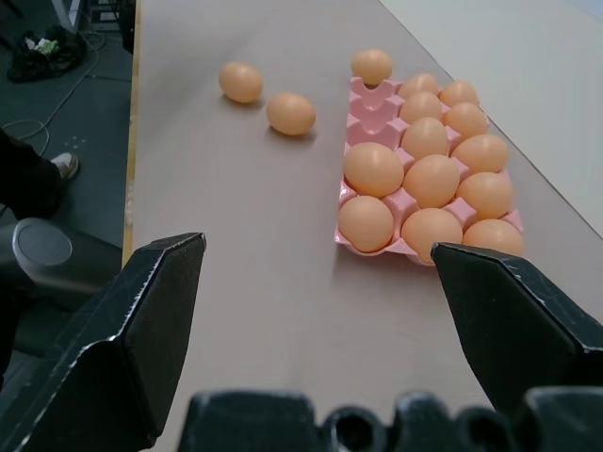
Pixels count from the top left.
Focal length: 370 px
the point at (x=29, y=297) minus the point at (x=452, y=122) depth: 84mm
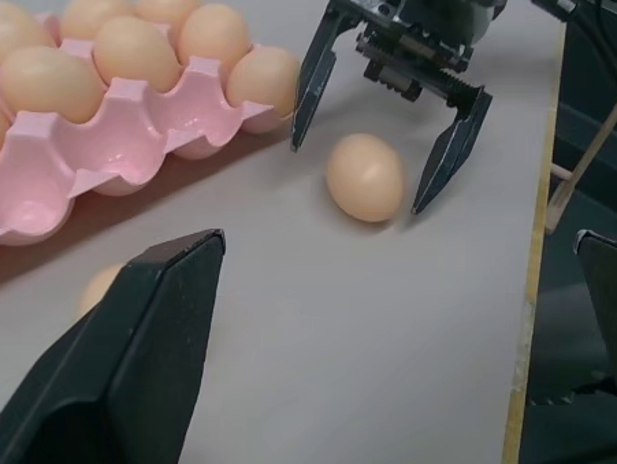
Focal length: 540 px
the point at (x=64, y=41) minus the point at (x=8, y=310) depth: 63mm
